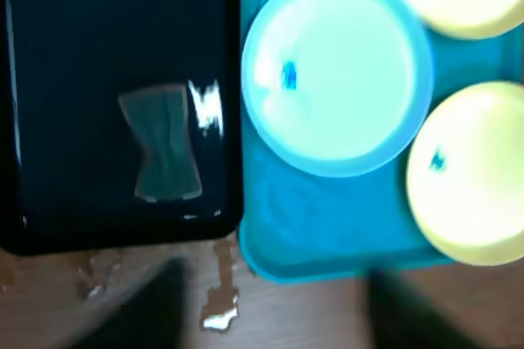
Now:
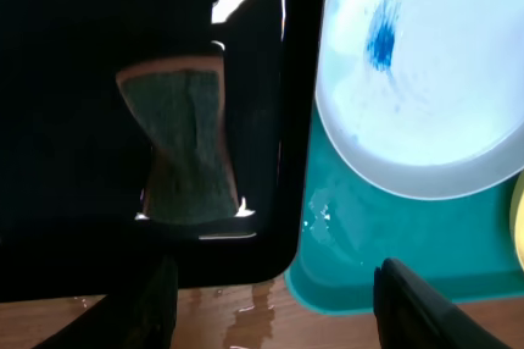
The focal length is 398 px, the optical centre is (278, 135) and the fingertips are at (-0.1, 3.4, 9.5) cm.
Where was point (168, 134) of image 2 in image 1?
[152, 133]
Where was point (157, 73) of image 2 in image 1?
[144, 94]
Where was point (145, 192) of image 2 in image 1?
[137, 176]
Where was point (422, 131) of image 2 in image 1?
[327, 132]
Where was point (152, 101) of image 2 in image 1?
[141, 111]
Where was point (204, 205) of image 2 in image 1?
[177, 183]
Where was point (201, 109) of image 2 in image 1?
[173, 116]
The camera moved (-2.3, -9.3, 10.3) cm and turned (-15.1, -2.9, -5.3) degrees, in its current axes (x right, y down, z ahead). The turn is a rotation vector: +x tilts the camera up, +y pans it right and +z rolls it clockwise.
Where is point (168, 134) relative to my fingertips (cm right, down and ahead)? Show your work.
Same point in image 1: (152, 133)
Lens distortion: small
Without the rotation = (152, 133) rotated by (15.1, 2.9, 5.3) degrees = (175, 15)
Disparity in y = 15 - 134 = -119 px
Pixels from centre = 15 - 135 = -120 px
Depth = (focal length * move down - pixels from centre * move ahead) / disparity = (398 * (-9.3) - (-120) * 10.3) / (-119) = (-3701.4 - (-1236)) / (-119) = -2465.4 / (-119) = 20.7 cm
Right of the camera = (x - centre x) * depth / focal length = (168 - 278) * 20.7 / 398 = -5.7 cm
Down from the camera = (y - centre y) * depth / focal length = (134 - 135) * 20.7 / 398 = -0.1 cm
From the fingertips = (right, down, depth) - fingertips = (-5.7, -0.1, 20.7) - (-0.1, 3.4, 9.5) = (-5.6, -3.5, 11.2) cm
Between the fingers? no
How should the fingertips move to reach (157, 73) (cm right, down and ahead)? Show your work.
Same point in image 1: (144, 94)
Lens distortion: small
Without the rotation = (144, 94) rotated by (15.1, 2.9, 5.3) degrees = (167, -28)
Disparity in y = -28 - 73 = -101 px
Pixels from centre = -28 - 135 = -163 px
Depth = (focal length * move down - pixels from centre * move ahead) / disparity = (398 * (-9.3) - (-163) * 10.3) / (-101) = (-3701.4 - (-1678.9)) / (-101) = -2022.5 / (-101) = 20.0 cm
Right of the camera = (x - centre x) * depth / focal length = (157 - 278) * 20.0 / 398 = -6.1 cm
Down from the camera = (y - centre y) * depth / focal length = (73 - 135) * 20.0 / 398 = -3.1 cm
From the fingertips = (right, down, depth) - fingertips = (-6.1, -3.1, 20.0) - (-0.1, 3.4, 9.5) = (-6.0, -6.5, 10.5) cm
Between the fingers? no
